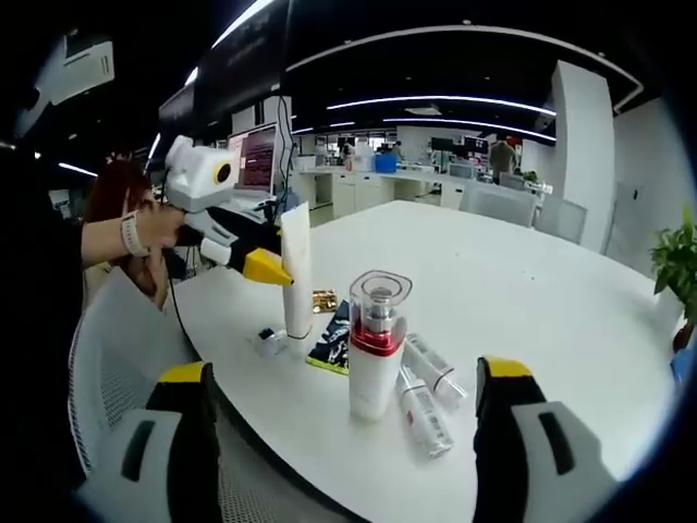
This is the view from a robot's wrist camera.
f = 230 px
Is the camera more than 0.78 meters away from point (230, 296)? No.
Is the camera more than 0.2 meters away from point (232, 365)? Yes.
Is the camera more than 0.51 meters away from point (193, 353)? No.
Is the camera more than 3 meters away from point (335, 133)? Yes.
Is the camera more than 1 meter away from point (398, 182)? Yes.
Is the camera more than 4 meters away from point (359, 179)? No.
